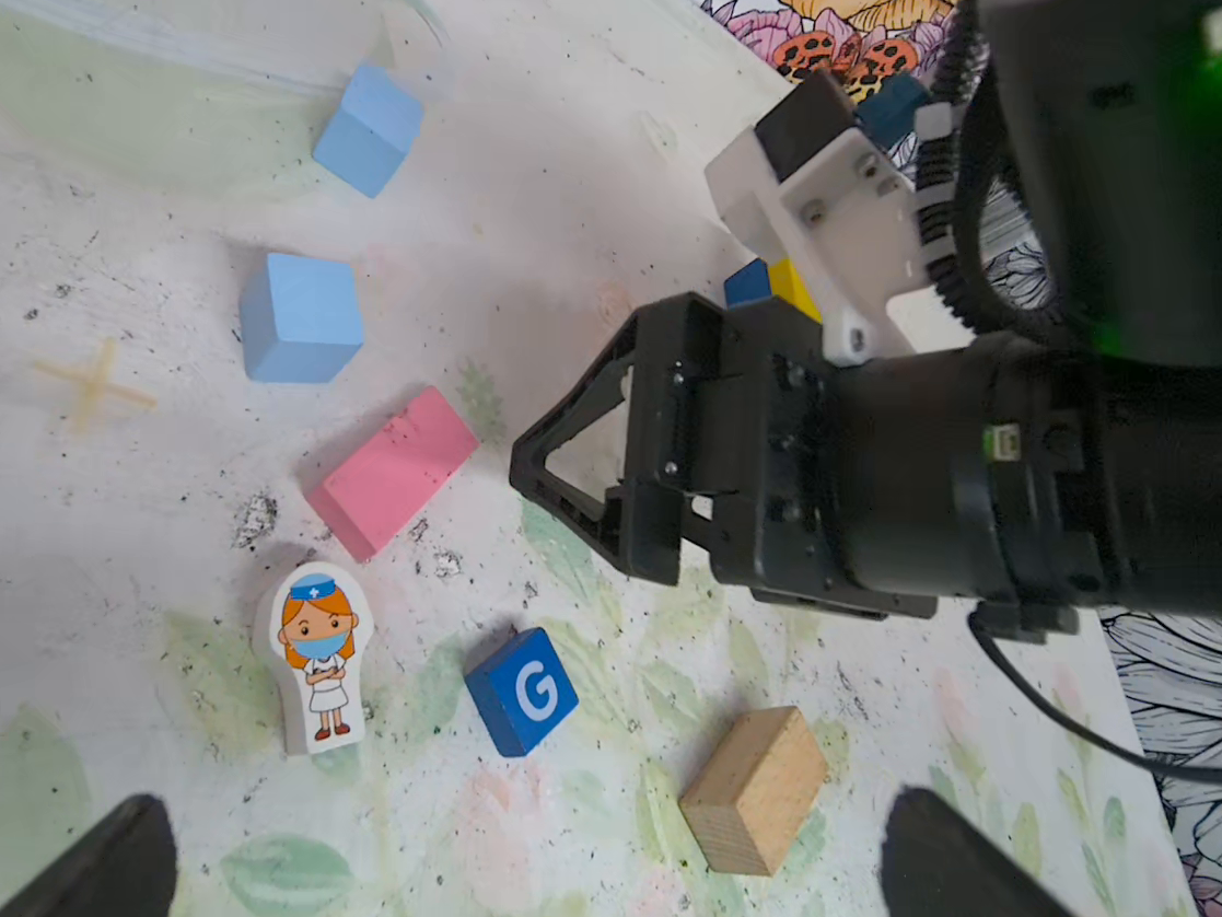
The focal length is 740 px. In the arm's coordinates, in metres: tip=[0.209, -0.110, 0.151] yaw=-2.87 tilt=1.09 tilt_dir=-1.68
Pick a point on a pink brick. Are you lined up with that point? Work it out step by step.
Pink brick: at (393, 473)
Spot straight below the gripper: (208, 851)
Error right in the picture ≈ 0.035 m
Error up in the picture ≈ 0.106 m
Picture right, in the arm's axes = (cos(yaw), sin(yaw)) = (cos(-2.87), sin(-2.87)) = (-0.963, -0.268)
Picture up, in the arm's axes = (-sin(yaw), cos(yaw)) = (0.268, -0.963)
Move = error right × picture right + error up × picture up = 0.035 × (-0.963, -0.268) + 0.106 × (0.268, -0.963) = (-0.005, -0.111) m
Goal = tip + move = (0.209, -0.110) + (-0.005, -0.111) = (0.204, -0.221) m
Distance to move = √((-0.005)² + (-0.111)²) = 0.111 m
Lined up (within 0.02 m)? 0.111 ≥ 0.02, so no
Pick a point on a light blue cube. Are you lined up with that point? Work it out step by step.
Light blue cube: at (300, 320)
Spot straight below the gripper: (208, 851)
Error right in the picture ≈ -0.008 m, ignoring height (the point only appears right of the landing spot because of the viewpoint)
Error up in the picture ≈ 0.138 m
Picture right, in the arm's axes = (cos(yaw), sin(yaw)) = (cos(-2.87), sin(-2.87)) = (-0.963, -0.268)
Picture up, in the arm's axes = (-sin(yaw), cos(yaw)) = (0.268, -0.963)
Move = error right × picture right + error up × picture up = -0.008 × (-0.963, -0.268) + 0.138 × (0.268, -0.963) = (0.045, -0.131) m
Goal = tip + move = (0.209, -0.110) + (0.045, -0.131) = (0.254, -0.241) m
Distance to move = √(0.045² + (-0.131)²) = 0.139 m
Lined up (within 0.02 m)? 0.139 ≥ 0.02, so no
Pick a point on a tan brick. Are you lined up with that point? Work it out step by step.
Tan brick: at (754, 790)
Spot straight below the gripper: (208, 851)
Error right in the picture ≈ 0.191 m
Error up in the picture ≈ 0.017 m
Picture right, in the arm's axes = (cos(yaw), sin(yaw)) = (cos(-2.87), sin(-2.87)) = (-0.963, -0.268)
Picture up, in the arm's axes = (-sin(yaw), cos(yaw)) = (0.268, -0.963)
Move = error right × picture right + error up × picture up = 0.191 × (-0.963, -0.268) + 0.017 × (0.268, -0.963) = (-0.179, -0.068) m
Goal = tip + move = (0.209, -0.110) + (-0.179, -0.068) = (0.030, -0.178) m
Distance to move = √((-0.179)² + (-0.068)²) = 0.191 m
Lined up (within 0.02 m)? 0.191 ≥ 0.02, so no
